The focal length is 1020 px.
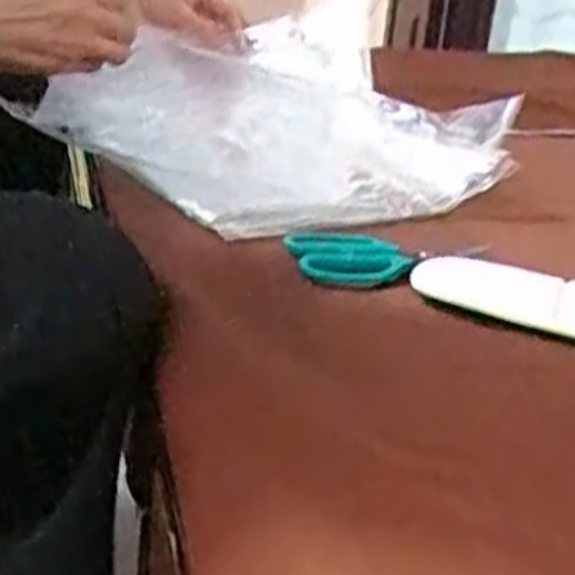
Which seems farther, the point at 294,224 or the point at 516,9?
the point at 516,9

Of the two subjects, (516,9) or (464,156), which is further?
(516,9)

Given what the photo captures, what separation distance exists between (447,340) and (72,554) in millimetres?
367

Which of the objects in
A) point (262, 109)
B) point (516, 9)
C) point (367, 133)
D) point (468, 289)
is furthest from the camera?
point (516, 9)

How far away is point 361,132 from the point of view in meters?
0.93

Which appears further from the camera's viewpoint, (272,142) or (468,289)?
(272,142)

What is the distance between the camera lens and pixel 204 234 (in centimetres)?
76.0

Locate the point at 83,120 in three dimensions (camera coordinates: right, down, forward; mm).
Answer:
(-183, -150, 914)

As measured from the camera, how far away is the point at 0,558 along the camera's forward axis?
2.610 ft

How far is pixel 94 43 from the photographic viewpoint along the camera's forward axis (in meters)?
0.75

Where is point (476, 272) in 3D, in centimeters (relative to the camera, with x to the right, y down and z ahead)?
(12.9, -1.0, 69.6)

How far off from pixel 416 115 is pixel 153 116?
269 mm

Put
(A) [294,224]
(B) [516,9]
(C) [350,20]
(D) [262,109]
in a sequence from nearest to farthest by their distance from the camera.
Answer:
1. (A) [294,224]
2. (D) [262,109]
3. (C) [350,20]
4. (B) [516,9]

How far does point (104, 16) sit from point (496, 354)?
0.37m

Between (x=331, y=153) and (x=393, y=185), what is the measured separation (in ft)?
0.34

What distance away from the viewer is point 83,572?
2.662ft

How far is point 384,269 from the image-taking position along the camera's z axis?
0.70m

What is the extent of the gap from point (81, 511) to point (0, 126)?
343 millimetres

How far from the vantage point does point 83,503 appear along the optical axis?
2.571 feet

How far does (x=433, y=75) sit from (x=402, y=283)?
71.3 centimetres

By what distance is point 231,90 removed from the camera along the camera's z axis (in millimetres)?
836

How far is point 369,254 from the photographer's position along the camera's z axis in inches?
28.06

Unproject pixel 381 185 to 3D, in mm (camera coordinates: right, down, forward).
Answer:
(77, -83, 837)
